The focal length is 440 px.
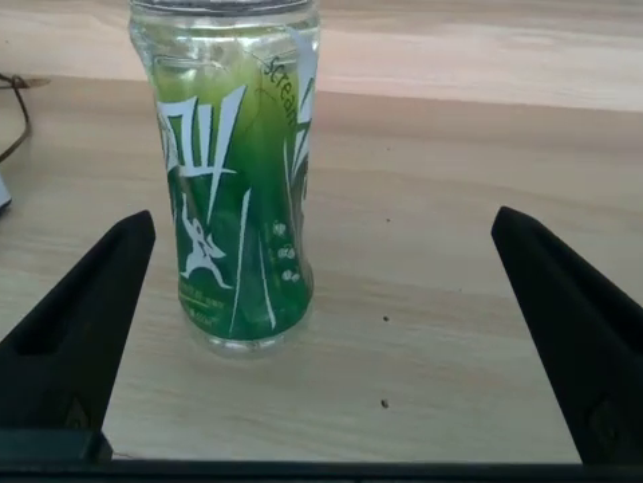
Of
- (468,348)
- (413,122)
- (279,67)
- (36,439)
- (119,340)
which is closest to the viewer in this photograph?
(36,439)

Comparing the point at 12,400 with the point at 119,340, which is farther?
the point at 119,340

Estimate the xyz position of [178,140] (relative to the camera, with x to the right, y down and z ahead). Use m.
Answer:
(-0.051, -0.036, 0.154)

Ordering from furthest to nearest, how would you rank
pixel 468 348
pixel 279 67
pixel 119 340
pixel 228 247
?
pixel 468 348 > pixel 228 247 > pixel 279 67 > pixel 119 340

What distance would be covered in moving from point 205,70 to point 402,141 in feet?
1.06

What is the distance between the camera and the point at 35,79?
59.1 cm

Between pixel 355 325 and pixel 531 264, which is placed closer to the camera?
pixel 531 264

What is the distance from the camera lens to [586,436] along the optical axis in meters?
0.09

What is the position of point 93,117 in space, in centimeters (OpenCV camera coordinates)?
(-25.9, -14.0, 48.0)

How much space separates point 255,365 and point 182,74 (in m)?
0.14

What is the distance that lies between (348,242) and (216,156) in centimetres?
15.9

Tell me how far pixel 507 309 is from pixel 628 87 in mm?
400

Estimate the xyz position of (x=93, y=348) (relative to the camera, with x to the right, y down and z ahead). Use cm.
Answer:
(-4.4, 2.1, 8.2)

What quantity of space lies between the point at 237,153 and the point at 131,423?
12.8 centimetres

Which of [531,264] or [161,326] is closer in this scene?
[531,264]

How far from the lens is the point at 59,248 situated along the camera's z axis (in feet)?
0.93

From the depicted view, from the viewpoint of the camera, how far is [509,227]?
0.11 meters

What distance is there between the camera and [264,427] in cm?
18.8

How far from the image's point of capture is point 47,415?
0.07 metres

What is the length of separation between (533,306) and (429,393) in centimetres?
11.8

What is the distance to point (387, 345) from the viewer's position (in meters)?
0.23

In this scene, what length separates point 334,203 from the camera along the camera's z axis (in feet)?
1.12

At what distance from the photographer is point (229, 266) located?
182 millimetres
